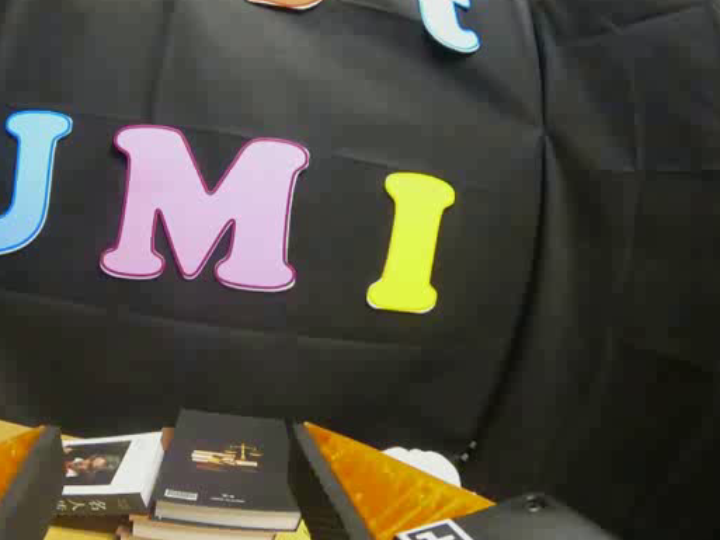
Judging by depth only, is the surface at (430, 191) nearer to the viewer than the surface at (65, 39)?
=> no
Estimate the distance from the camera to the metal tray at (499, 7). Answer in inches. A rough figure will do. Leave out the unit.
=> not found
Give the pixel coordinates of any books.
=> (209, 490)
